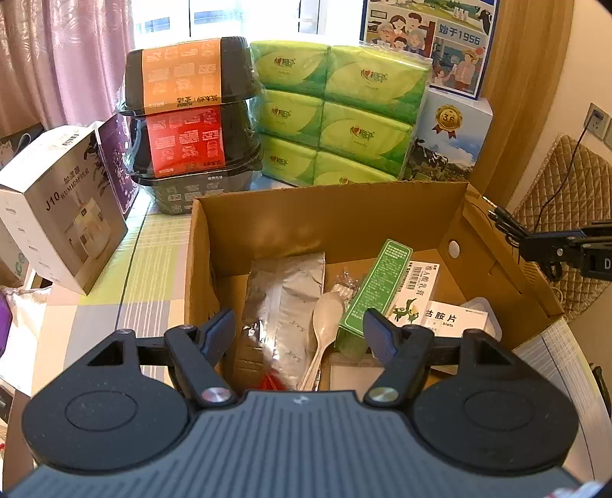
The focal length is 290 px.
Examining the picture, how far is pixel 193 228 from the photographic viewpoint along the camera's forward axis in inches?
9.25

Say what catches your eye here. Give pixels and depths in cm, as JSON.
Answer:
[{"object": "checked tablecloth", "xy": [142, 276], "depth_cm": 35.0}, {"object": "silver foil bag", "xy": [283, 307], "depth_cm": 28.1}, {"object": "white humidifier box", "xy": [61, 207], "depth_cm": 24.5}, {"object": "white plastic spoon", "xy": [323, 333], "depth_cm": 26.3}, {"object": "green carton", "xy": [377, 291], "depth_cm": 25.3}, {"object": "cardboard box", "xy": [329, 218], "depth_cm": 32.2}]

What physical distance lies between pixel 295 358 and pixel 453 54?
50.4cm

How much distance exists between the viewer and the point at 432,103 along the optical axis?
0.401 m

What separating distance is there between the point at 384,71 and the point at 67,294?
53.4 centimetres

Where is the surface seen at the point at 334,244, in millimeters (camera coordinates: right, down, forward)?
(41, 1, 355)

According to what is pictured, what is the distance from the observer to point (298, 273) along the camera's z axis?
0.312 m

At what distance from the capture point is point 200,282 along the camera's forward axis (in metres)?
0.222

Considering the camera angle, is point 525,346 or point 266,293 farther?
point 266,293

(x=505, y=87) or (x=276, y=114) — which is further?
(x=505, y=87)

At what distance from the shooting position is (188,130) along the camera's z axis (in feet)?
1.101

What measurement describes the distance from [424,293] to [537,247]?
0.136 m

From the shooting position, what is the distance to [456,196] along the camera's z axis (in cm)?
33.9

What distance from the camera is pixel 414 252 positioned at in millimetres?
409

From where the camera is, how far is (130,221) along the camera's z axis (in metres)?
0.419

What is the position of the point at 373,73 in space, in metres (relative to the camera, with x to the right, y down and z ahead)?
(0.094, -0.219, 0.314)

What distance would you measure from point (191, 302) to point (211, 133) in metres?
0.252

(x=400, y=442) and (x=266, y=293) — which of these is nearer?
(x=400, y=442)
